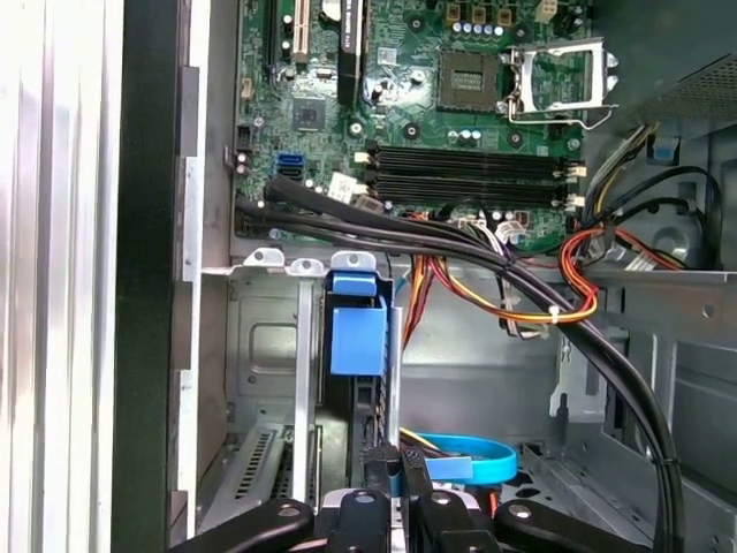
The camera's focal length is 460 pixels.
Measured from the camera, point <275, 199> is 29.6 centimeters away.
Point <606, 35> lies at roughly 31.2 centimeters from the camera.
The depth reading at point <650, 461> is 24.9 centimeters.
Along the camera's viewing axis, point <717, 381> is 25.9 centimeters out.
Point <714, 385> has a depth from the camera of 26.1 centimeters.
